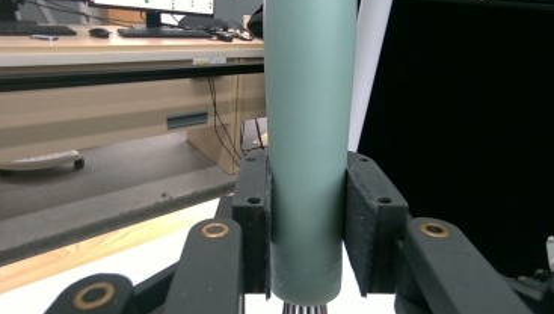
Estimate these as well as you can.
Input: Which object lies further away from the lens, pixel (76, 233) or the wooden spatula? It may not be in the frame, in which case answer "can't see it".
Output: can't see it
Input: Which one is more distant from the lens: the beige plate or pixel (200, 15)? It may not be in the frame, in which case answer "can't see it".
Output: can't see it
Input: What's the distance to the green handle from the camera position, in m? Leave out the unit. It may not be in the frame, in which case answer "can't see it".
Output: 0.09
